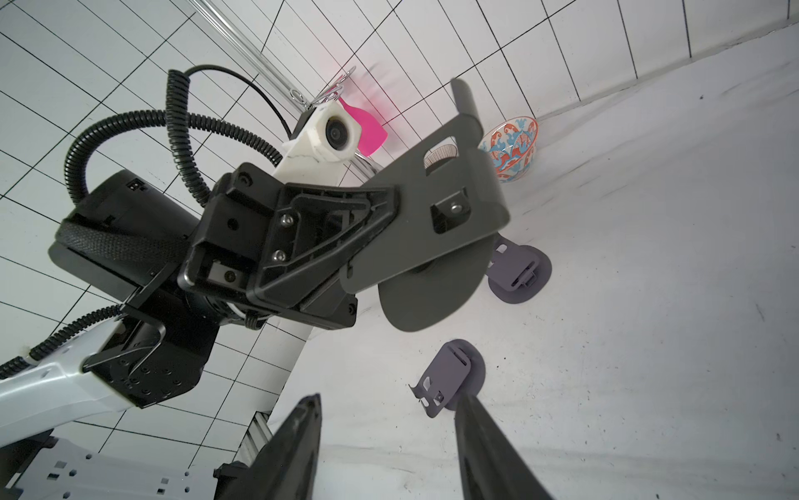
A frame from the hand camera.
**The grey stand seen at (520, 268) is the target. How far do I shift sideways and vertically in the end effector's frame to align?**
right: 17.4 cm, down: 9.9 cm

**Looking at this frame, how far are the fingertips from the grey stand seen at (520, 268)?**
33.0 cm

